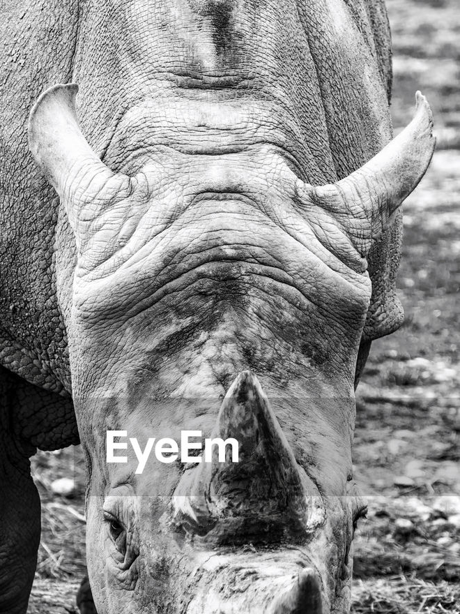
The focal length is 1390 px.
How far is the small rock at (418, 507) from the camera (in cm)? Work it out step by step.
Edges: (405, 508), (432, 508)
Real span ≈ 15.1 cm
Span in the image = 432 - 405 = 27 px
Depth = focal length · real span / span in the image = 1390 · 15.1 / 27 = 777.4 cm
